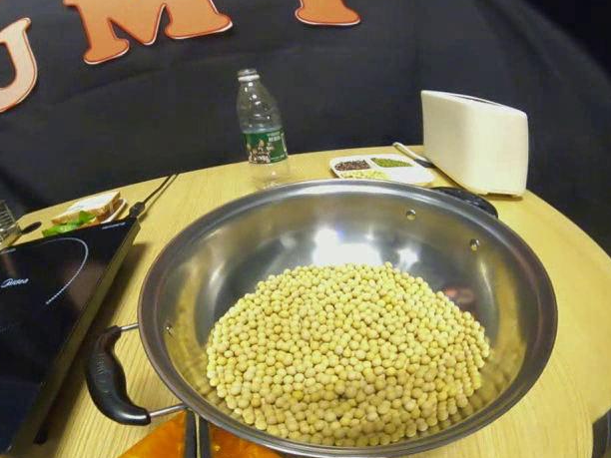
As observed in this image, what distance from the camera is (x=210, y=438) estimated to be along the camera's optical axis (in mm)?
95

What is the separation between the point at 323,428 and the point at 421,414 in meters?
0.06

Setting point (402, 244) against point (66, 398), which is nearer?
point (66, 398)

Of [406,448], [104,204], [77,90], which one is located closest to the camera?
[406,448]

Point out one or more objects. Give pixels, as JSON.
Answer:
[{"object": "desk", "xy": [562, 309]}]

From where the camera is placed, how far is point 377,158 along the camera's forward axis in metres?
0.57

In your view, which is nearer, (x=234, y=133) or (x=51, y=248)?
(x=51, y=248)

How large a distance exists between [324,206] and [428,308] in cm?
13.0

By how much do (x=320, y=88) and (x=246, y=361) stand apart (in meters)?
0.68

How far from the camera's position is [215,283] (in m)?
0.23

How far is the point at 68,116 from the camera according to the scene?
57.2 centimetres

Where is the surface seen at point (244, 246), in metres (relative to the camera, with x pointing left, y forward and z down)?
(0.049, 0.254, 0.016)

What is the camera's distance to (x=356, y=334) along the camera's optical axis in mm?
204

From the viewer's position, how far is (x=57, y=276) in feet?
0.79

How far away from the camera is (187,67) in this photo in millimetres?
601

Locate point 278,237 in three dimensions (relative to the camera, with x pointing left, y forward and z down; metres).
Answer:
(0.023, 0.271, 0.009)

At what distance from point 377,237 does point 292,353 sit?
141 millimetres

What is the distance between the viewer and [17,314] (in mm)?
185
